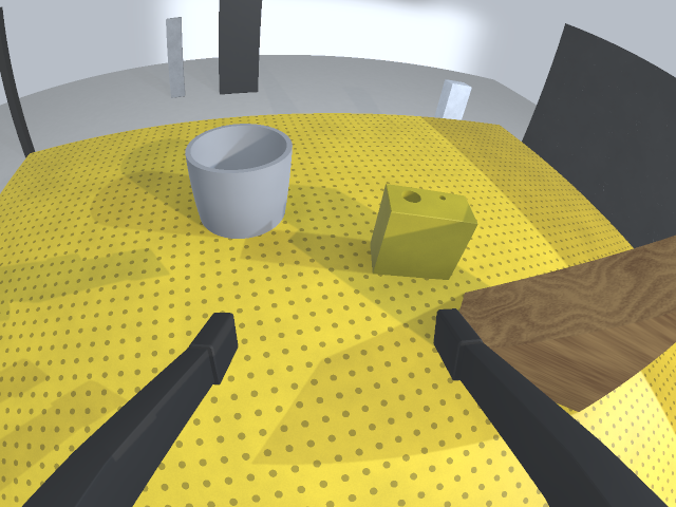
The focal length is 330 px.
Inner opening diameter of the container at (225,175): 8.0 centimetres
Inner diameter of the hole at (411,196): 1.5 centimetres
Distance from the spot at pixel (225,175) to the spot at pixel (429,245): 15.8 centimetres
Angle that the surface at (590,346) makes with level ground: 90 degrees
